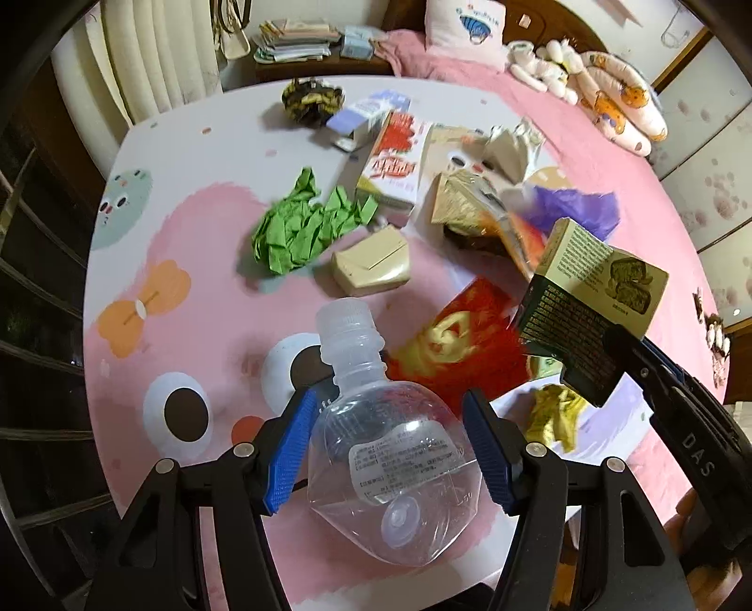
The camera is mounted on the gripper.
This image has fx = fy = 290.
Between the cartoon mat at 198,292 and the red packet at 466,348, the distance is 20 cm.
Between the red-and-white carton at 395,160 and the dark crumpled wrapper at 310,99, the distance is 13 cm.
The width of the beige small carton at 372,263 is 4 cm.
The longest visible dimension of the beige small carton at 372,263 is 6 cm.
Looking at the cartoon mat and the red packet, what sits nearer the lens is the red packet.
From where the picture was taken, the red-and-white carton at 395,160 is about 22 cm away.
